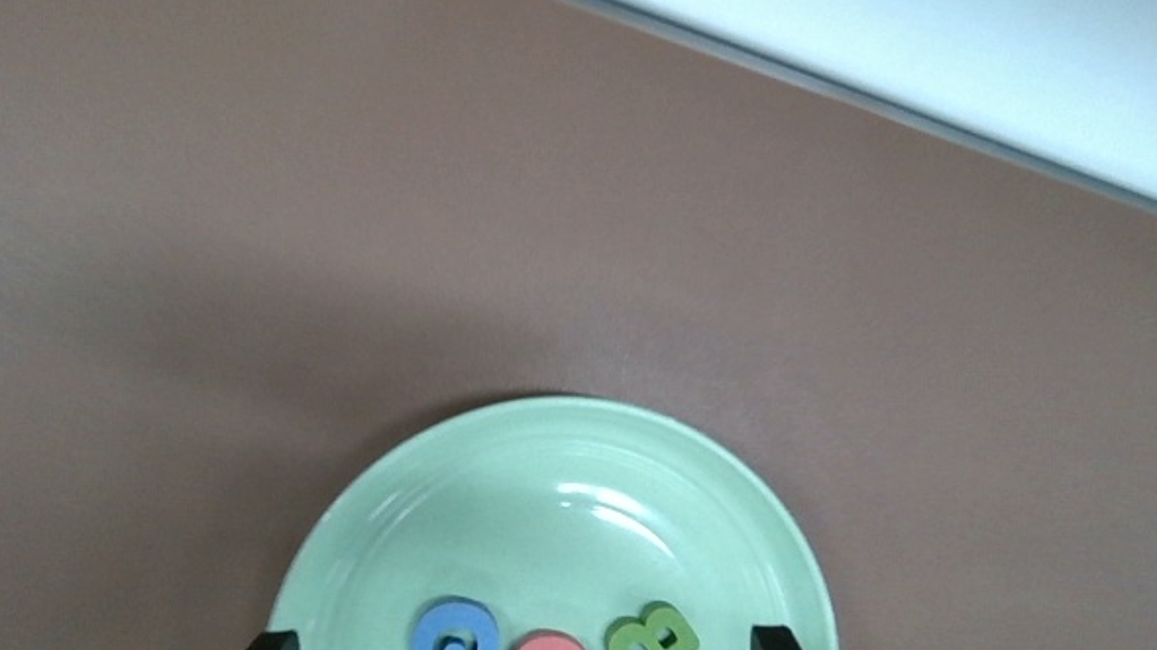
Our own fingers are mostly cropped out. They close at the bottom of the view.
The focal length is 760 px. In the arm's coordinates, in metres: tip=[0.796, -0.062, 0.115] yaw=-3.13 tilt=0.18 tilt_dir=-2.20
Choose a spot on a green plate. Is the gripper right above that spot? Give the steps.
Green plate: pixel (552, 480)
Spot straight below the gripper: (511, 540)
Gap right in the image ≈ 0.015 m
Gap up in the image ≈ 0.021 m
Image right, in the arm's axes = (cos(yaw), sin(yaw)) = (cos(-3.13), sin(-3.13)) = (-1.000, -0.012)
Image up, in the arm's axes = (-sin(yaw), cos(yaw)) = (0.012, -1.000)
Move = gap right × image right + gap up × image up = 0.015 × (-1.000, -0.012) + 0.021 × (0.012, -1.000) = (-0.015, -0.021) m
Target = tip + move = (0.796, -0.062) + (-0.015, -0.021) = (0.781, -0.083) m
Distance to move = √((-0.015)² + (-0.021)²) = 0.026 m
Lined up (within 0.02 m)? 0.026 ≥ 0.02, so no
